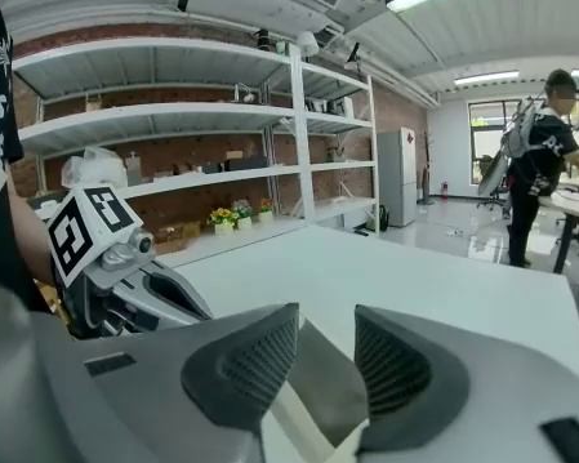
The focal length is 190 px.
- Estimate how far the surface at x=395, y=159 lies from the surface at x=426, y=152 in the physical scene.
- Approximately 2.55 m.
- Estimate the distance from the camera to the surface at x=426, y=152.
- Approximately 3.87 m.
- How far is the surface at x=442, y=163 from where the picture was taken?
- Approximately 3.95 m.
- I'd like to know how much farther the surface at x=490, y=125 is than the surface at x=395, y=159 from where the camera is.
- Approximately 0.39 m.
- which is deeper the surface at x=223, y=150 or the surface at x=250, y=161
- The surface at x=223, y=150.
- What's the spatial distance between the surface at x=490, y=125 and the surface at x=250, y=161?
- Approximately 5.74 m.
